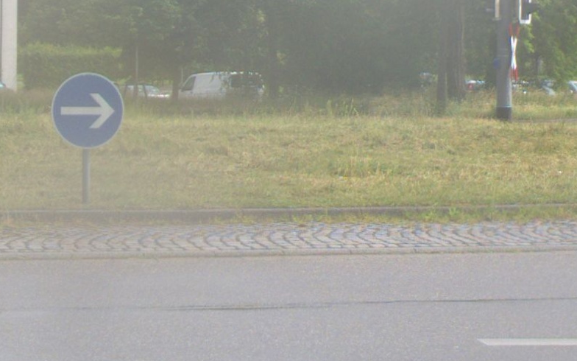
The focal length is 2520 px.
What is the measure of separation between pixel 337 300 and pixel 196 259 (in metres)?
2.60

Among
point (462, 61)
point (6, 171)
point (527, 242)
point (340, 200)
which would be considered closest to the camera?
point (527, 242)

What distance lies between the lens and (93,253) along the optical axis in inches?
671

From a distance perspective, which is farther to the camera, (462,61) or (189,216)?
(462,61)

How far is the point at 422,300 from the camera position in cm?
1490

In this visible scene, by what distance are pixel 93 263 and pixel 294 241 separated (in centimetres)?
161

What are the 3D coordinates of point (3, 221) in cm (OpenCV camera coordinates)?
(-215, 31, 1897)

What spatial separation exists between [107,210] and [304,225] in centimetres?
154

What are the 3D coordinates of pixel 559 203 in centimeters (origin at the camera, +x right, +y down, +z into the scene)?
(221, 19, 2071)

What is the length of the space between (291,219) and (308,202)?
0.40 m

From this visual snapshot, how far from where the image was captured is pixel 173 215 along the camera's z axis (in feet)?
63.9

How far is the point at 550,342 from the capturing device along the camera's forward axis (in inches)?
508

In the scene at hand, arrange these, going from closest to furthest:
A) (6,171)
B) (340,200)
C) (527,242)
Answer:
(527,242) < (340,200) < (6,171)

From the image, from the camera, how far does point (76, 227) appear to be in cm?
1941

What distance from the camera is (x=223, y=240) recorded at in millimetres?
19792

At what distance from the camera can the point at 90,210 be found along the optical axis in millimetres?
19533

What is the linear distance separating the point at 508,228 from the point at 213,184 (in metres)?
3.27

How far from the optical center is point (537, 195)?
69.1ft

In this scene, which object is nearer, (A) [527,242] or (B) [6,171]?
(A) [527,242]

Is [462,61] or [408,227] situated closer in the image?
[408,227]

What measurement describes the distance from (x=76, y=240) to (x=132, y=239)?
1.53ft

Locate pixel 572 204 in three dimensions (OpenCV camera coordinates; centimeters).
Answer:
(232, 19, 2071)

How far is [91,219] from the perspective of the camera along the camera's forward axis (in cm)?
1942
